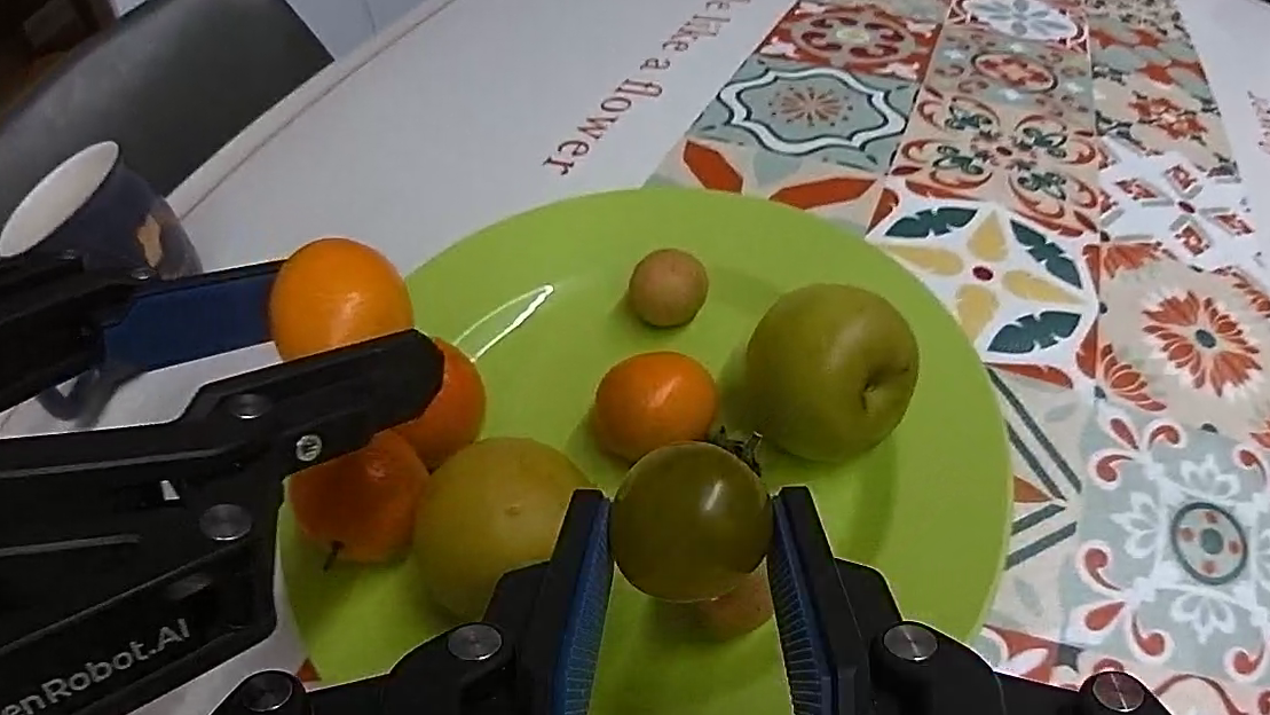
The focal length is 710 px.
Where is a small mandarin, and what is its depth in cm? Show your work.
Location: (654, 403)
Endpoints: (590, 425), (714, 381)
Size in pixels = sqrt((714 - 590)^2 + (425 - 381)^2) = 132 px
Physical size ≈ 3.8 cm
Depth = focal length * physical size / size in pixels = 710 * 3.8 / 132 = 20.4 cm
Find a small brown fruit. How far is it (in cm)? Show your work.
Location: (667, 285)
Endpoints: (655, 328), (681, 248)
Size in pixels = sqrt((681 - 655)^2 + (328 - 248)^2) = 84 px
Physical size ≈ 2.8 cm
Depth = focal length * physical size / size in pixels = 710 * 2.8 / 84 = 23.7 cm
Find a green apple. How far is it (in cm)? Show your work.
Location: (834, 372)
Endpoints: (793, 455), (865, 290)
Size in pixels = sqrt((865 - 793)^2 + (455 - 290)^2) = 180 px
Physical size ≈ 5.0 cm
Depth = focal length * physical size / size in pixels = 710 * 5.0 / 180 = 19.7 cm
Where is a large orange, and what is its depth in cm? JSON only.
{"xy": [340, 298], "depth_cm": 13.4}
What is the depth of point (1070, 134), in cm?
32.6
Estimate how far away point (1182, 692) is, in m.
0.148
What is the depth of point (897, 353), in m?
0.185
